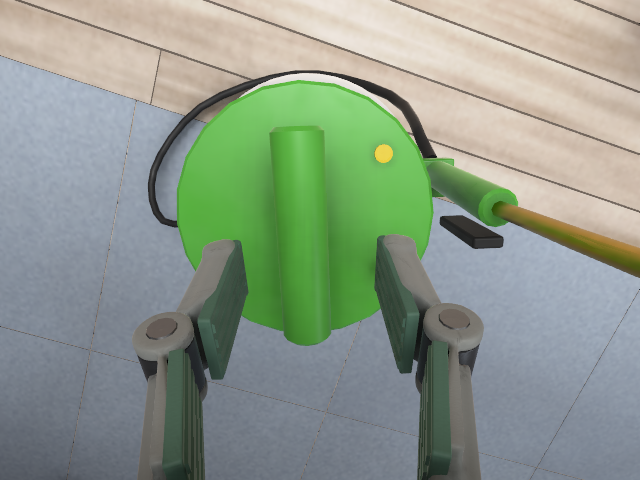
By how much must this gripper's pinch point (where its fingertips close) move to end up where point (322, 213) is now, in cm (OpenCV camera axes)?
(0.5, -2.7, 3.1)

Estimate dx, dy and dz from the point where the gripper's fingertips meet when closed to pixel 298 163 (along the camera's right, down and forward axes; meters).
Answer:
(-0.005, -0.047, 0.021)

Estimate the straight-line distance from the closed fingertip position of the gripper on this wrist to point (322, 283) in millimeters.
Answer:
39

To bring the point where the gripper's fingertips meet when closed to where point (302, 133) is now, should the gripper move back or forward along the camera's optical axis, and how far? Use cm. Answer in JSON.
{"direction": "forward", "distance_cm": 1.8}

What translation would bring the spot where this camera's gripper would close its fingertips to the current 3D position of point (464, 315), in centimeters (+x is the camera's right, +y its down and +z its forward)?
(4.1, 0.4, -3.6)

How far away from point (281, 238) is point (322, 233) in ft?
0.06

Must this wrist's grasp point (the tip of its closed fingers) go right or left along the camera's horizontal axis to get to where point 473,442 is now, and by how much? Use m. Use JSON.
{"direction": "right", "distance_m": 0.035}

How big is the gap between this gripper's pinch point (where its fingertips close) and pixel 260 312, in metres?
0.11

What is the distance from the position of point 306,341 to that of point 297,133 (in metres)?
0.09

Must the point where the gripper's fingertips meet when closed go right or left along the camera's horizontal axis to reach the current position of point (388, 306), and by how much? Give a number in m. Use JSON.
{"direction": "right", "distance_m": 0.026}

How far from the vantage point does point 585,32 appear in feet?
2.06

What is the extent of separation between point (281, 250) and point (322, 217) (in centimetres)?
2.4

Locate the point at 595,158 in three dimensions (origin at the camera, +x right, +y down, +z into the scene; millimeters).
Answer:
(493, -146, 681)

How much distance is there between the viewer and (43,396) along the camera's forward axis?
796 millimetres

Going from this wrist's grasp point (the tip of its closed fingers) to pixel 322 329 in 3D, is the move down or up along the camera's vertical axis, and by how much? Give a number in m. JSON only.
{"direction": "down", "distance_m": 0.026}

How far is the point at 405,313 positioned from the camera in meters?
0.10

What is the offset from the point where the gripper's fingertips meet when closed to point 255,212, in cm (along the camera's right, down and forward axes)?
(-3.4, -3.2, 8.4)

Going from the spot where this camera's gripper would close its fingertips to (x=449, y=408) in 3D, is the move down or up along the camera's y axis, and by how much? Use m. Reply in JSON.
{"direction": "down", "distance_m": 0.019}

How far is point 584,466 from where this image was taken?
860mm

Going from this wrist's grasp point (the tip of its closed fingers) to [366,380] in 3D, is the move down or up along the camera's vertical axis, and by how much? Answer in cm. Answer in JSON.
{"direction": "down", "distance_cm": 27.7}
